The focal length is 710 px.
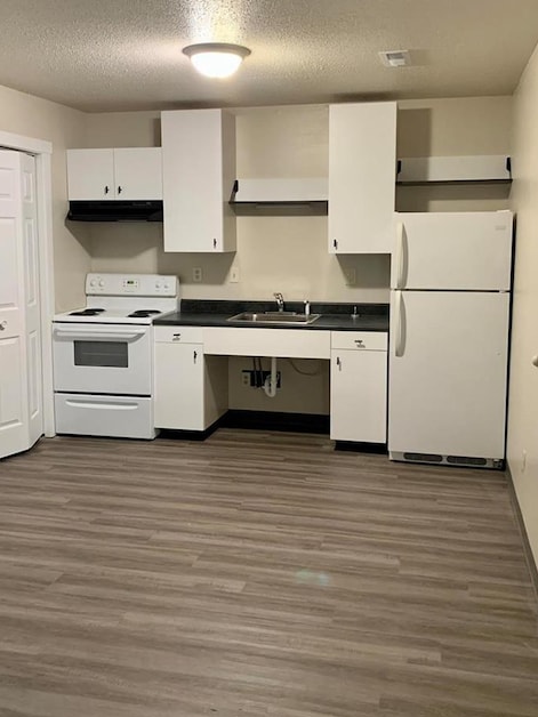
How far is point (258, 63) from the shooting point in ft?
12.7

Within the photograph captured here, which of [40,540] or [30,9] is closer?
[30,9]

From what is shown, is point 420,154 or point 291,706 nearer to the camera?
point 291,706

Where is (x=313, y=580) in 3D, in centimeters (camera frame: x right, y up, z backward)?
(19, -96, -312)

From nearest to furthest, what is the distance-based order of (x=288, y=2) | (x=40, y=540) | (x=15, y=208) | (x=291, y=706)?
(x=291, y=706)
(x=288, y=2)
(x=40, y=540)
(x=15, y=208)

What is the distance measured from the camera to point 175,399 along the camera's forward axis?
508 centimetres

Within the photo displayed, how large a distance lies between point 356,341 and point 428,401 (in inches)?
23.8

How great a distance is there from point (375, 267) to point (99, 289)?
2185 millimetres

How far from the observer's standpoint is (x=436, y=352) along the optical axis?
176 inches

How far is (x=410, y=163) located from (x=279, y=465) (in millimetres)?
2262

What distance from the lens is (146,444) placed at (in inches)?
199

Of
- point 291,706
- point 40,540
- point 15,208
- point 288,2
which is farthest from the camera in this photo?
point 15,208

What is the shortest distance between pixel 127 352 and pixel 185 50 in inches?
88.4

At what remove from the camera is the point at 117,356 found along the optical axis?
16.7 ft

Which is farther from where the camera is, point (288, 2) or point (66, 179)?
point (66, 179)

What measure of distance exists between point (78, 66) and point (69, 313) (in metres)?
1.98

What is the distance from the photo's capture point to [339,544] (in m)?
3.48

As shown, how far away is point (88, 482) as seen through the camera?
14.2 feet

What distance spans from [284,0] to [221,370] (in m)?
3.09

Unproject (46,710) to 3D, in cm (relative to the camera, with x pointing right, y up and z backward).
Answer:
(-71, -112, -230)

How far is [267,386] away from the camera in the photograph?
5.44 meters

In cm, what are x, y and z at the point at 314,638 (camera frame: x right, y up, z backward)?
(17, -104, -269)

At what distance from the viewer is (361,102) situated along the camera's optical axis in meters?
4.87
